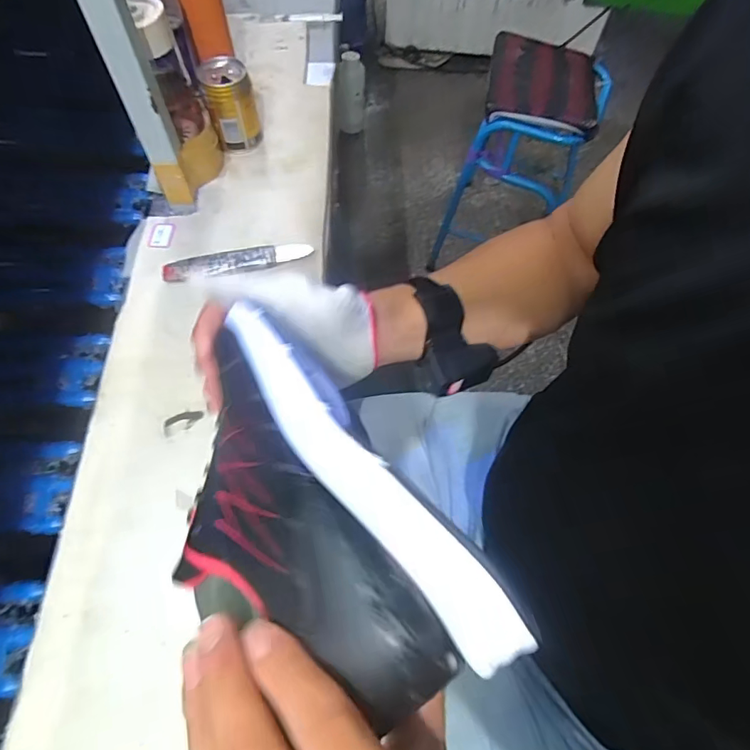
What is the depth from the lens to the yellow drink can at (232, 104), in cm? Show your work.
Edges: (216, 56), (247, 150)
True size parallel to the image plane ≈ 12.5 cm
Size in the image = sqrt((247 - 216)^2 + (150 - 56)^2) = 99 px
Focal length ≈ 490 px
Distance from the camera = focal length * true size / size in the image = 490 * 12.5 / 99 = 61.9 cm
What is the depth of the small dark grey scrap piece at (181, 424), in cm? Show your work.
Edges: (162, 428), (204, 414)
True size parallel to the image plane ≈ 4.3 cm
Size in the image = sqrt((204 - 162)^2 + (428 - 414)^2) = 44 px
Distance from the camera = focal length * true size / size in the image = 490 * 4.3 / 44 = 47.9 cm
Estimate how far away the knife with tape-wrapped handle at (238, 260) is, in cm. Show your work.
Edges: (162, 273), (314, 249)
True size parallel to the image plane ≈ 17.5 cm
Size in the image = sqrt((314 - 162)^2 + (273 - 249)^2) = 154 px
Distance from the camera = focal length * true size / size in the image = 490 * 17.5 / 154 = 55.7 cm
